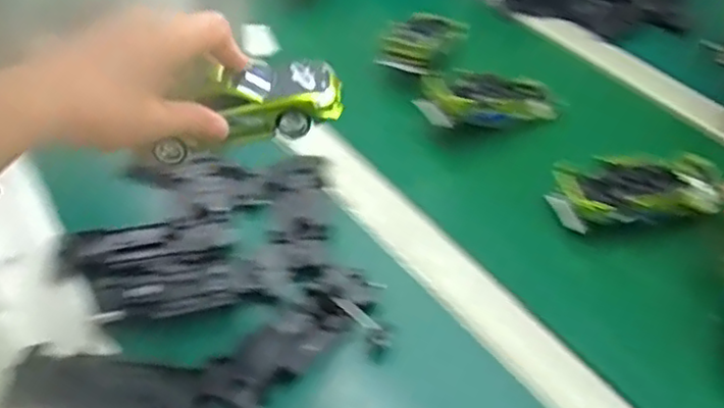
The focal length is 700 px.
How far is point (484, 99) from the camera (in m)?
0.63
